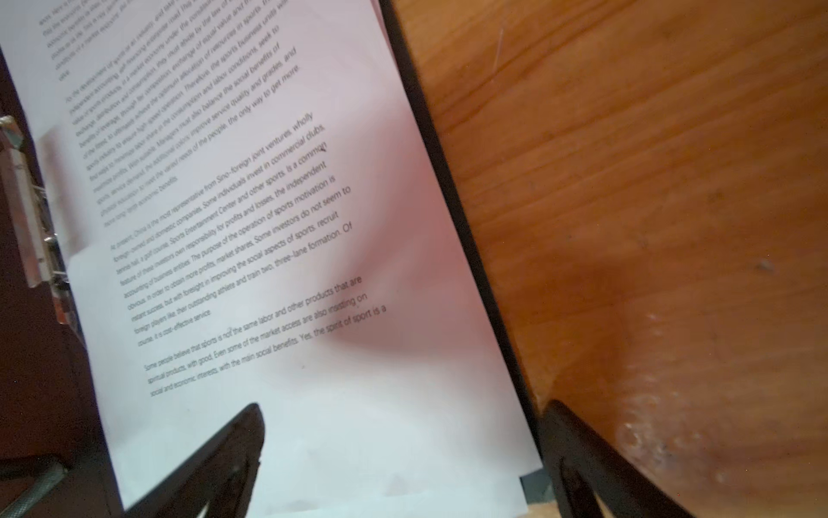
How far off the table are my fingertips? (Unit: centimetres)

The drop is 1.8 cm.

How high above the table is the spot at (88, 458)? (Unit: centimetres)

Its height is 0.0 cm.

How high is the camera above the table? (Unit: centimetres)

It's 10.5 cm up.

